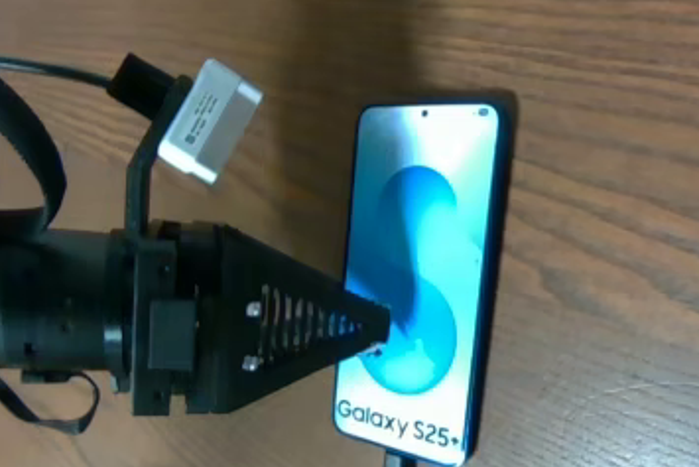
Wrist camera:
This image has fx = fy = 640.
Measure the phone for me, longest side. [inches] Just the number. 6.2
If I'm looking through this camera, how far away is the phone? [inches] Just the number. 10.9
